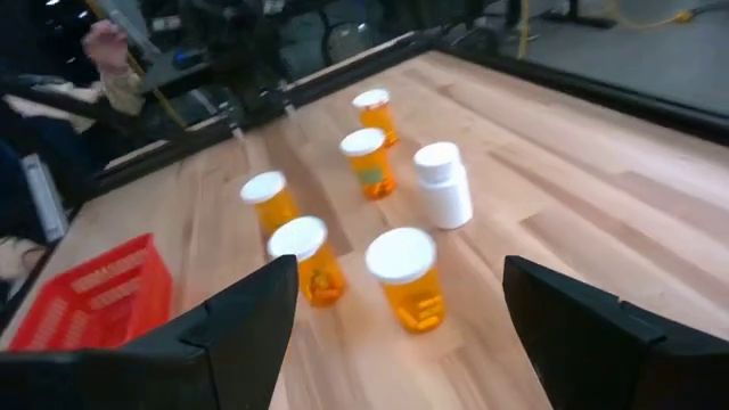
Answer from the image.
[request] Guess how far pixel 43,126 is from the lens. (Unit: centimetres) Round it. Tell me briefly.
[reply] Along the camera's viewing axis, pixel 43,126 is 63 cm out.
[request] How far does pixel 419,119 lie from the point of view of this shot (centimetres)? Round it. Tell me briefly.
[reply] The distance from the camera to pixel 419,119 is 52 cm.
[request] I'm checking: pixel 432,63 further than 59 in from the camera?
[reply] nope
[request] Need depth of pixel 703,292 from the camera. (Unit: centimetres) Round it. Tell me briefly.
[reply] Pixel 703,292 lies at roughly 22 cm from the camera.
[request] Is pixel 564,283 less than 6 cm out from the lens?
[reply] nope
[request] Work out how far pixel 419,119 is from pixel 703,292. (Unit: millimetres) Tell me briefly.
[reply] Going straight from pixel 419,119 to pixel 703,292 covers 372 mm.
